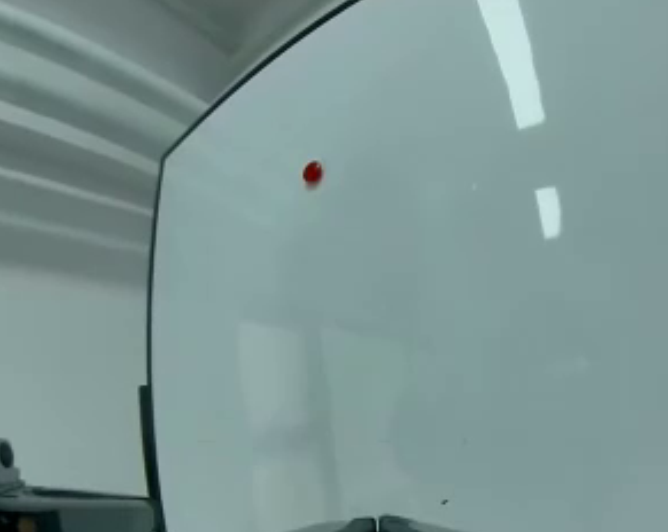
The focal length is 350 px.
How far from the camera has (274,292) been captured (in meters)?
0.472

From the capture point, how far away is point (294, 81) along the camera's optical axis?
59.6 centimetres

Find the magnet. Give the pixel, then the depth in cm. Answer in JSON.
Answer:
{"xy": [313, 170], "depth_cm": 48.5}

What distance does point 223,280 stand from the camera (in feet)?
1.841

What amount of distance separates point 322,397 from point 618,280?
32.0cm

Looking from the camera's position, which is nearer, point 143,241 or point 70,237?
point 70,237

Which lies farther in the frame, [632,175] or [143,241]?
[143,241]

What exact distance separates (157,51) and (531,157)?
1993 millimetres

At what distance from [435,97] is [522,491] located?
0.427 meters

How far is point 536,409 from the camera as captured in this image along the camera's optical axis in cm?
23.7

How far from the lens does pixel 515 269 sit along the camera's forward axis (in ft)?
0.933

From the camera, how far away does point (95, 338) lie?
111.6cm

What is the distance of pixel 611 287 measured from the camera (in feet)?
0.751

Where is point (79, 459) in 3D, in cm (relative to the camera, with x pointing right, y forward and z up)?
(-85.5, 90.0, -57.9)

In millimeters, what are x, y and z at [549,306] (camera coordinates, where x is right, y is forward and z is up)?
(180, 256, -28)

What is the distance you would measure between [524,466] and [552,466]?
0.023m

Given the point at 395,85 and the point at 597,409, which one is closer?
the point at 597,409

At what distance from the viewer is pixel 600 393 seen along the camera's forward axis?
21.0 centimetres
